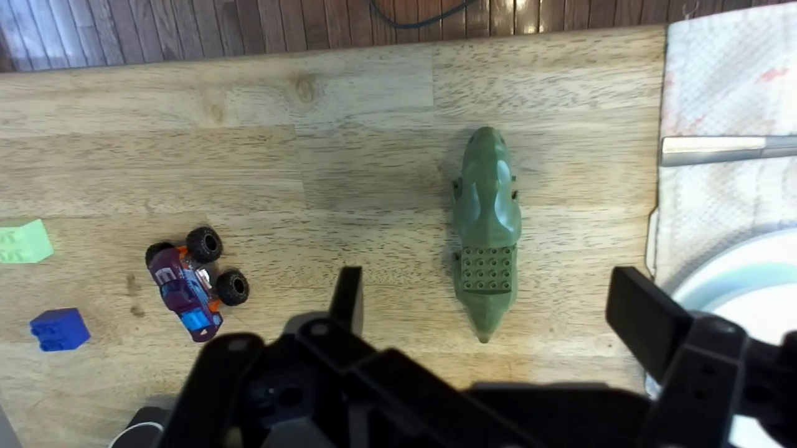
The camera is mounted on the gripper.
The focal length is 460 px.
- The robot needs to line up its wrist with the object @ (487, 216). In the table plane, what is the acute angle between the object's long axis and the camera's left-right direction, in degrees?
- approximately 87°
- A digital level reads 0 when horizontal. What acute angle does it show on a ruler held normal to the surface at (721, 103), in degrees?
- approximately 82°
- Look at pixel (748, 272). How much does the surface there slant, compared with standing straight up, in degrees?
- approximately 84°
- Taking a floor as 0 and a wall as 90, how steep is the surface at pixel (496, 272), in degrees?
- approximately 3°
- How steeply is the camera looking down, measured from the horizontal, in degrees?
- approximately 67°
